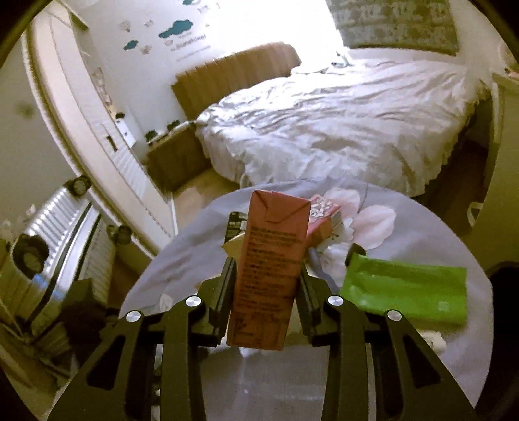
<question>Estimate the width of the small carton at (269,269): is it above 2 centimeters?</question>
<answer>yep</answer>
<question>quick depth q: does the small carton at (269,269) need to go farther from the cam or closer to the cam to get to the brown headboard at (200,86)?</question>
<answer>farther</answer>
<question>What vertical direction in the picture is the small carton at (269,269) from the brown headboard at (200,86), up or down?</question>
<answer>down</answer>
